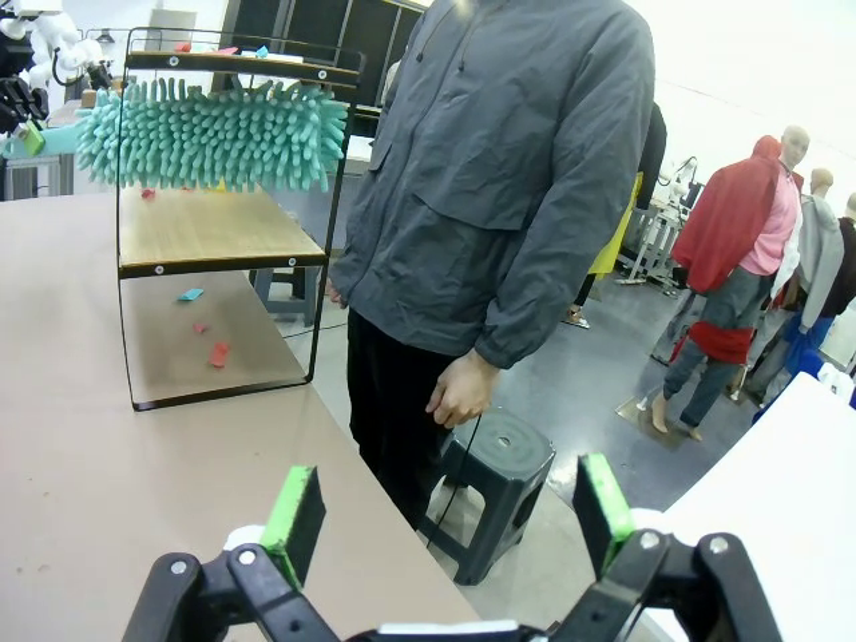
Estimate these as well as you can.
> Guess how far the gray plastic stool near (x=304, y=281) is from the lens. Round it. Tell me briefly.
244 cm.
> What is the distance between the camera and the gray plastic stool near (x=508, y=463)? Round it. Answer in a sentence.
That's 120 cm.
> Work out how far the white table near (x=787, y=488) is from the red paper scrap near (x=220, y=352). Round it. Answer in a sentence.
It's about 86 cm.
